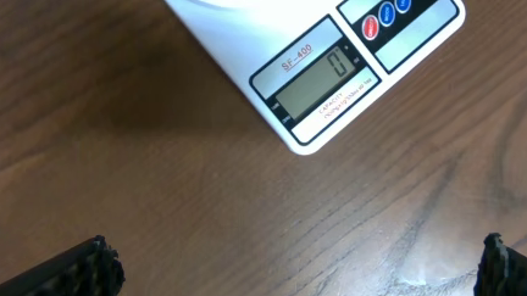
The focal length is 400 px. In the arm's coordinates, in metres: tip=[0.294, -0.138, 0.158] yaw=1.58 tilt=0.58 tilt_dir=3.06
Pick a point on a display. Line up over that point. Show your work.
Display: at (332, 67)
Spot straight below the gripper: (284, 209)
Error right in the picture ≈ 0.029 m
Error up in the picture ≈ 0.091 m
Picture right, in the arm's axes = (cos(yaw), sin(yaw)) = (cos(1.58), sin(1.58)) = (-0.009, 1.000)
Picture up, in the arm's axes = (-sin(yaw), cos(yaw)) = (-1.000, -0.009)
Move = error right × picture right + error up × picture up = 0.029 × (-0.009, 1.000) + 0.091 × (-1.000, -0.009) = (-0.091, 0.028) m
Goal = tip + move = (0.294, -0.138) + (-0.091, 0.028) = (0.203, -0.110) m
Distance to move = √((-0.091)² + 0.028²) = 0.095 m
Lined up before moving (within 0.02 m)? 0.095 ≥ 0.02, so no
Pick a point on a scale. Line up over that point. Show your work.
Scale: at (316, 39)
Spot straight below the gripper: (284, 209)
Error right in the picture ≈ 0.018 m
Error up in the picture ≈ 0.108 m
Picture right, in the arm's axes = (cos(yaw), sin(yaw)) = (cos(1.58), sin(1.58)) = (-0.009, 1.000)
Picture up, in the arm's axes = (-sin(yaw), cos(yaw)) = (-1.000, -0.009)
Move = error right × picture right + error up × picture up = 0.018 × (-0.009, 1.000) + 0.108 × (-1.000, -0.009) = (-0.108, 0.017) m
Goal = tip + move = (0.294, -0.138) + (-0.108, 0.017) = (0.186, -0.121) m
Distance to move = √((-0.108)² + 0.017²) = 0.109 m
Lined up before moving (within 0.02 m)? 0.109 ≥ 0.02, so no
